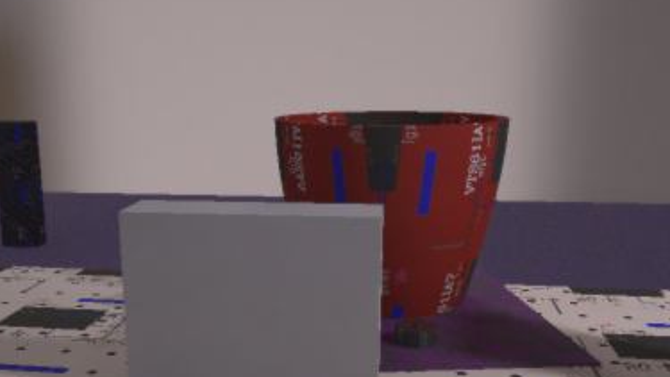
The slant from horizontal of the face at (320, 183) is 82°.
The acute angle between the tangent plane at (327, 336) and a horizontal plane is 90°.
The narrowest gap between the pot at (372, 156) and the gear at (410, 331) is 0.037 meters.
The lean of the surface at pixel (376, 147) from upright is 3°.
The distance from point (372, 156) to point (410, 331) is 0.142 meters.
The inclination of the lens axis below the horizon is 9°.
